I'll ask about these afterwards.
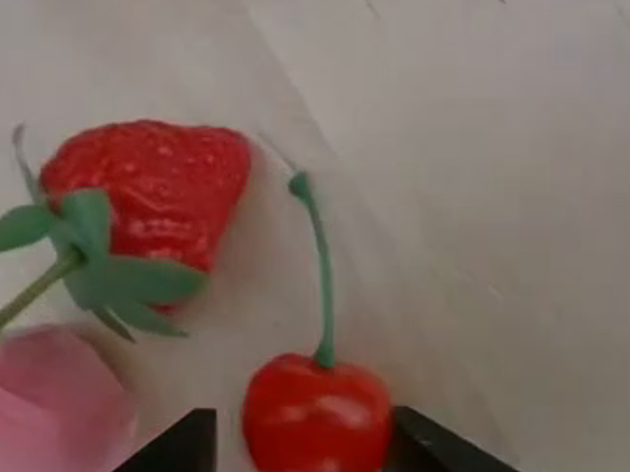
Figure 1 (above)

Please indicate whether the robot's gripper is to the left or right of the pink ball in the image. right
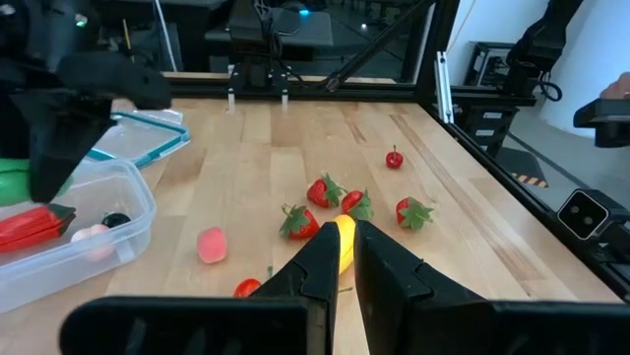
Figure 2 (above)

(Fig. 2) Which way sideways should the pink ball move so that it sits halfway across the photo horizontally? right
